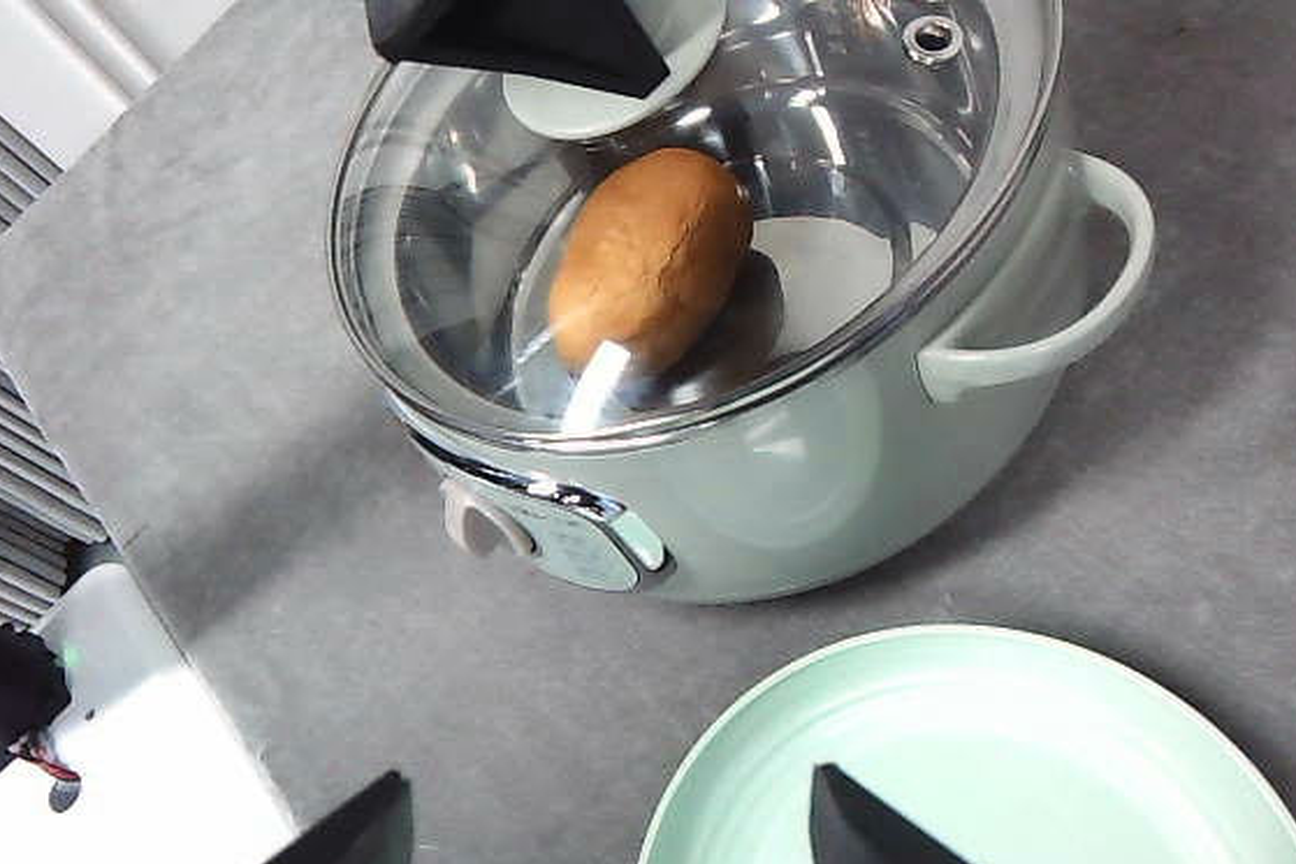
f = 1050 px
Prompt: How far should the jaws open to grab the potato in mm?
Response: 59

